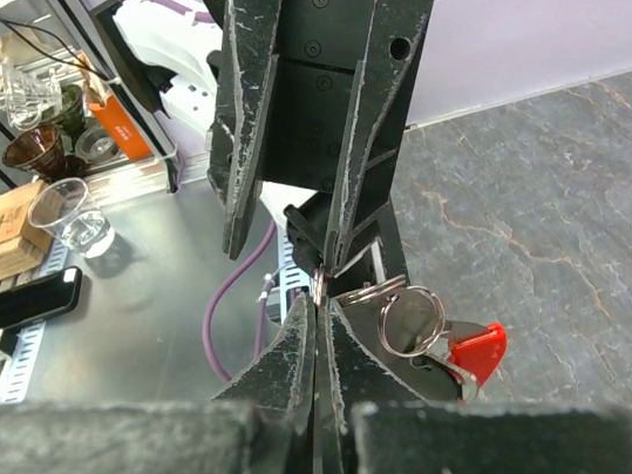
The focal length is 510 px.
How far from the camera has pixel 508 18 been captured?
26.99 inches

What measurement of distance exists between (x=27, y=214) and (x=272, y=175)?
680 mm

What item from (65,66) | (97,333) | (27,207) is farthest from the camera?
(65,66)

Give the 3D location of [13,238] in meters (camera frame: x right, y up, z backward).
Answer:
(-0.437, -0.003, -0.733)

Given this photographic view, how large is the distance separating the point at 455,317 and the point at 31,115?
2.584 feet

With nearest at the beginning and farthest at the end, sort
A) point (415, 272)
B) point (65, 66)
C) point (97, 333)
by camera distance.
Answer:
point (415, 272), point (97, 333), point (65, 66)

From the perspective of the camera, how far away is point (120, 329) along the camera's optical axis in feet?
2.14

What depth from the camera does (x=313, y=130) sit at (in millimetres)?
204

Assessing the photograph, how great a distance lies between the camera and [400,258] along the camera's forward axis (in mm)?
601

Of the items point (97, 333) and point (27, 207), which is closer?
point (97, 333)

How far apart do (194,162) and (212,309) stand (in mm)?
298

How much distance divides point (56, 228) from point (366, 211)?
0.64 metres

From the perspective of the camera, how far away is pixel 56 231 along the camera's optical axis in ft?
2.36

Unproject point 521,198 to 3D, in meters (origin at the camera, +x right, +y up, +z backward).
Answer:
(0.248, 0.046, -0.606)

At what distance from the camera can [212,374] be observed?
1.878 ft

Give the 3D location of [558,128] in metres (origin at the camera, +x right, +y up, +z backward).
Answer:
(0.319, 0.142, -0.659)

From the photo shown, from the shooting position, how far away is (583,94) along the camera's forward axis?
26.97 inches

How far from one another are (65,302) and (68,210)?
143 mm

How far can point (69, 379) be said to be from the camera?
0.62 m

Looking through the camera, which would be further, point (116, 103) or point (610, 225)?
point (116, 103)

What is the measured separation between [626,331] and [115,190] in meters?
0.74

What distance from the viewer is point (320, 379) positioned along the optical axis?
3.51 inches

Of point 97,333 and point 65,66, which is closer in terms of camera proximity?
point 97,333
